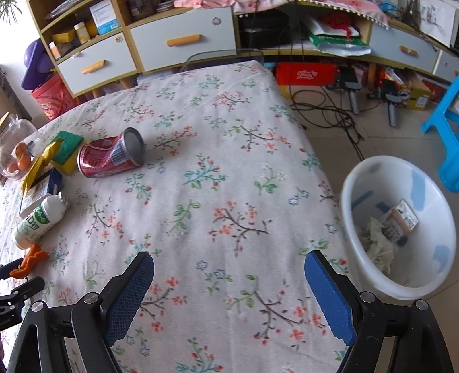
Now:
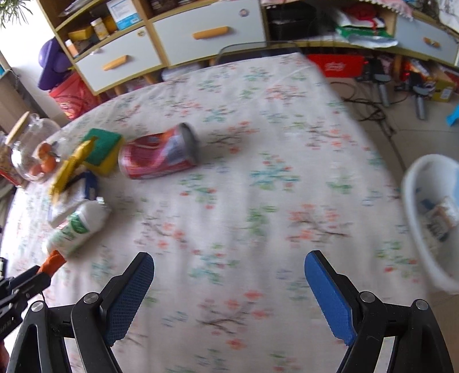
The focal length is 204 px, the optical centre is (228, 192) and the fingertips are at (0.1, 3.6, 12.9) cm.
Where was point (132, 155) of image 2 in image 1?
[86, 156]
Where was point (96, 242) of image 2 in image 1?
[55, 232]
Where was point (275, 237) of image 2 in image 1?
[196, 231]
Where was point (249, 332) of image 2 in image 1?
[168, 317]
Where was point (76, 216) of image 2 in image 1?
[40, 208]
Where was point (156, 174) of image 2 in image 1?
[106, 173]
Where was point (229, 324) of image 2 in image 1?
[152, 307]
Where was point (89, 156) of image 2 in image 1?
[56, 156]
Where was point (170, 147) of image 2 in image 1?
[116, 149]
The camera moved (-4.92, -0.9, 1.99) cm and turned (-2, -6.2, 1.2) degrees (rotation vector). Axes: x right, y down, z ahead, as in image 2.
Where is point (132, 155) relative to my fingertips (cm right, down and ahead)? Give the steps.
Match in image 1: (86, 156)
Lens distortion: too large to triangulate
Depth by eye: about 20.9 cm
Right of the camera: about -10.9 cm
Down from the camera: about -4.1 cm
Offset = (right, down, depth) - fingertips = (-10.9, -4.1, 20.9) - (0.1, 3.6, 12.9) = (-11.0, -7.7, 8.0) cm
Between the fingers? no
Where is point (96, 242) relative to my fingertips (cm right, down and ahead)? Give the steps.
Match in image 1: (55, 232)
Lens distortion: too large to triangulate
Depth by eye: about 20.9 cm
Right of the camera: about -16.4 cm
Down from the camera: about 6.2 cm
Offset = (right, down, depth) - fingertips = (-16.4, 6.2, 20.9) - (0.1, 3.6, 12.9) = (-16.5, 2.6, 8.0) cm
Between the fingers? no
